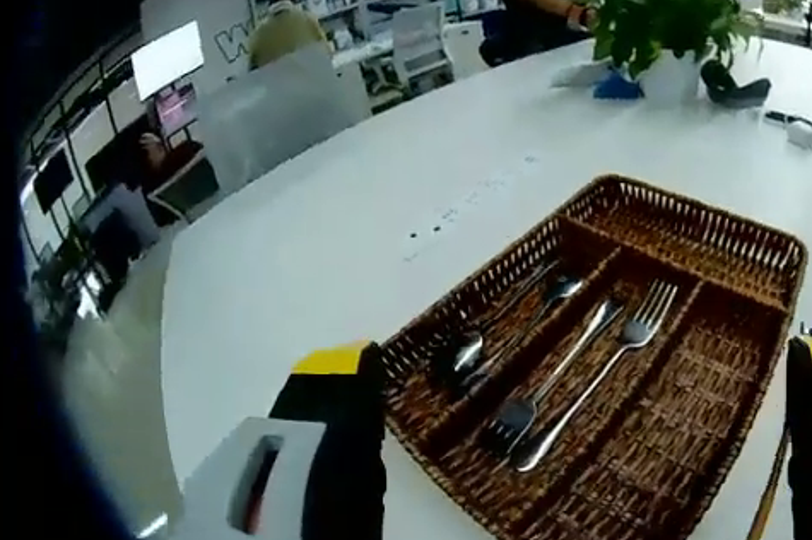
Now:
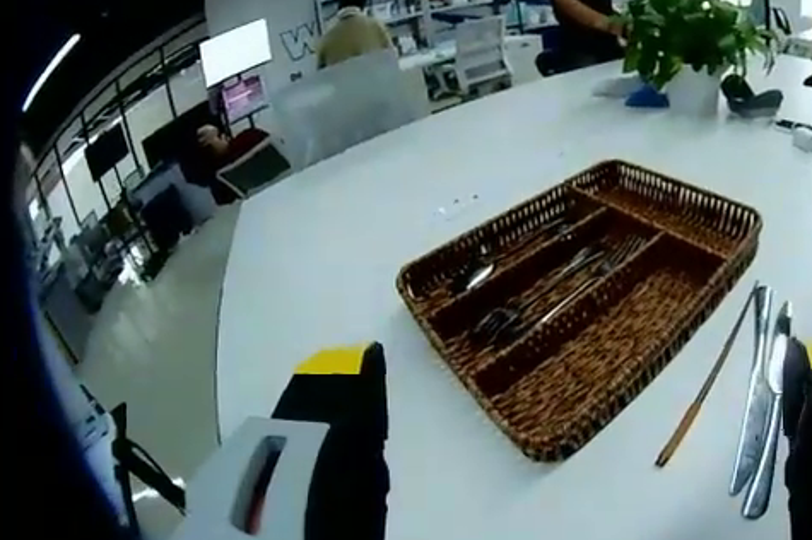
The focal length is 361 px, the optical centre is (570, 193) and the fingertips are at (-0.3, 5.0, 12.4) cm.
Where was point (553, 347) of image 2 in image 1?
[589, 453]
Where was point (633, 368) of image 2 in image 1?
[699, 467]
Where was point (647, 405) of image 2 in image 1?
[718, 504]
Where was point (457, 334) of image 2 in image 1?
[458, 443]
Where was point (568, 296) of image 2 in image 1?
[594, 379]
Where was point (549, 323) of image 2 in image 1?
[578, 421]
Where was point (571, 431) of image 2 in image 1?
out of view
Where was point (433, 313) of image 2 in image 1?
[422, 436]
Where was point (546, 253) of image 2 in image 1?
[555, 324]
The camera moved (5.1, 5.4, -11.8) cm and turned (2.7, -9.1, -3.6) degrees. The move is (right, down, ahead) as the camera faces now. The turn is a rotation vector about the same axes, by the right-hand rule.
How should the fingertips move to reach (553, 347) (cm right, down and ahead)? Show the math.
In image 1: (589, 453)
Lens distortion: too large to triangulate
Depth by eye ≈ 30.7 cm
Right of the camera ≈ -1.6 cm
Down from the camera ≈ 14.1 cm
From the fingertips = (right, down, depth) − fingertips = (-1.6, 14.1, 30.7) − (-0.3, 5.0, 12.4) = (-1.3, 9.1, 18.3) cm
Would closing now pinch that exact spot? no
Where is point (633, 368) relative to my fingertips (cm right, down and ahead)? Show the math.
In image 1: (699, 467)
Lens distortion: too large to triangulate
Depth by eye ≈ 24.2 cm
Right of the camera ≈ 4.6 cm
Down from the camera ≈ 13.0 cm
From the fingertips = (right, down, depth) − fingertips = (4.6, 13.0, 24.2) − (-0.3, 5.0, 12.4) = (4.9, 8.0, 11.8) cm
Would closing now pinch that exact spot? no
